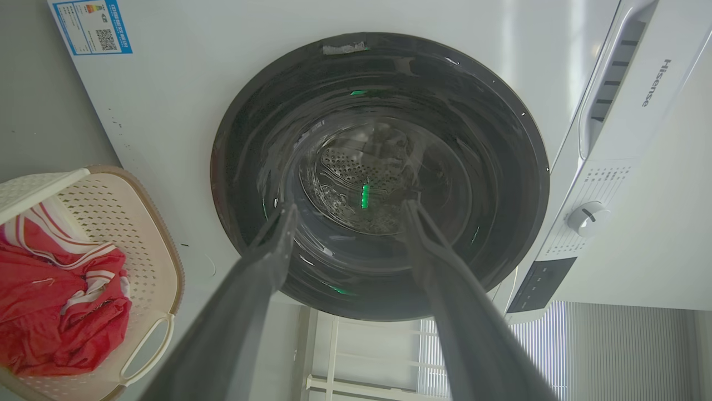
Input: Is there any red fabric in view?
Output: Yes, there is red fabric with white stripes in the basket.
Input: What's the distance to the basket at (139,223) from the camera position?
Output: Around 437 millimetres.
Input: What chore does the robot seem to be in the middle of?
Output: doing laundry
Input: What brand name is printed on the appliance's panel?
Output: Hisense
